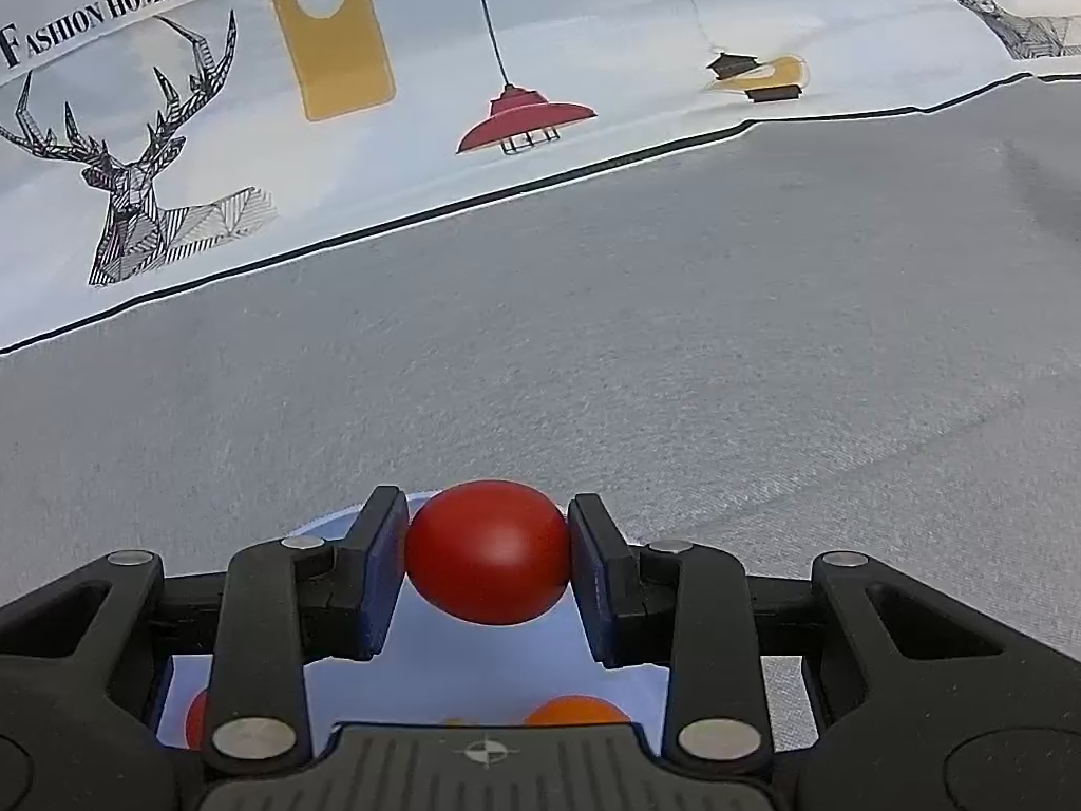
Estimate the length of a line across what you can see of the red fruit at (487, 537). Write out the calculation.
Real size ≈ 2.5 cm
Opposite edges: (487, 481), (487, 624)
Apparent size = 624 - 481 = 143 px
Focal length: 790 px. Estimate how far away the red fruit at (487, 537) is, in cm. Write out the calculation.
Depth = focal length × real size / apparent size = 790 × 2.5 / 143 = 13.8 cm
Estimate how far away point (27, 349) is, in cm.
39.7
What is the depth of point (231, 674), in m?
0.066
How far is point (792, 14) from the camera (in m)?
0.471
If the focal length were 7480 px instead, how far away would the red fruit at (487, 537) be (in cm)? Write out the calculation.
Depth = focal length × real size / apparent size = 7480 × 2.5 / 143 = 130.8 cm
